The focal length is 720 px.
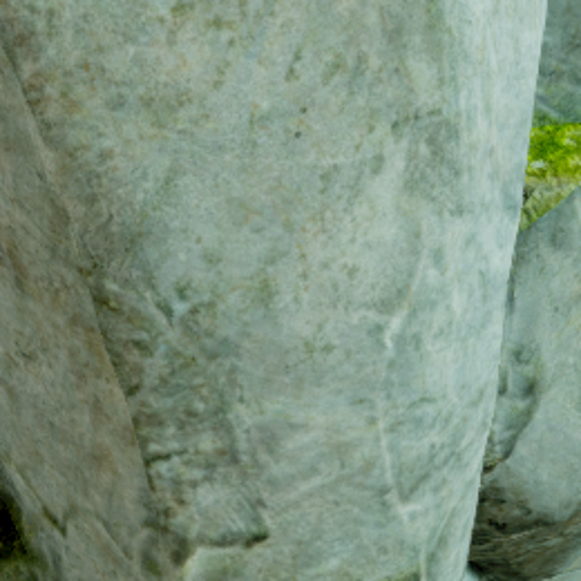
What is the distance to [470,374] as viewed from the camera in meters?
1.76

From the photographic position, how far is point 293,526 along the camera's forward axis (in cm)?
171

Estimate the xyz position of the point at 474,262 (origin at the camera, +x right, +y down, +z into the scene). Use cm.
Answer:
(39, -7, 166)

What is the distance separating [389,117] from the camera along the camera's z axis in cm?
139

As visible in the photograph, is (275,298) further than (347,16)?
Yes

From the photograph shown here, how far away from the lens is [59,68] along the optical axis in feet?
3.98

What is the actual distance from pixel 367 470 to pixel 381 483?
5 cm

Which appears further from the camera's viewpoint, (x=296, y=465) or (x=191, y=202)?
(x=296, y=465)

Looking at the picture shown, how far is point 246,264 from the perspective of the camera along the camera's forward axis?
1406 mm

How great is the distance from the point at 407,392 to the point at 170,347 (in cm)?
53

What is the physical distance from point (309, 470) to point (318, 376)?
0.24m

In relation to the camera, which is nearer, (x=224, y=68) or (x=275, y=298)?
(x=224, y=68)

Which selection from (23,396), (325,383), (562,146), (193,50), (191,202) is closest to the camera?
(193,50)

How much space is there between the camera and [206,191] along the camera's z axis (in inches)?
52.8

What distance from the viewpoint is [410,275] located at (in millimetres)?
1495

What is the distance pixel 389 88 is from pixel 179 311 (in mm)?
593

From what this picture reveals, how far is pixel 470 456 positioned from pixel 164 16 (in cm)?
125

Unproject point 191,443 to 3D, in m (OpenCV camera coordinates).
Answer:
(-0.22, 0.32, 1.57)

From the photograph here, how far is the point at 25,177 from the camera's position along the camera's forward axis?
1.35m

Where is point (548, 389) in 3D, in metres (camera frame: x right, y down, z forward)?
(0.80, 0.29, 2.53)

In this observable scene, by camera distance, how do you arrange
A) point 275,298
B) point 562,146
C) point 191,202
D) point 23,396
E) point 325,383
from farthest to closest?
point 562,146 → point 23,396 → point 325,383 → point 275,298 → point 191,202

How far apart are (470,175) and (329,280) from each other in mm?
377

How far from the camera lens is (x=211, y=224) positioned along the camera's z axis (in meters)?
1.37
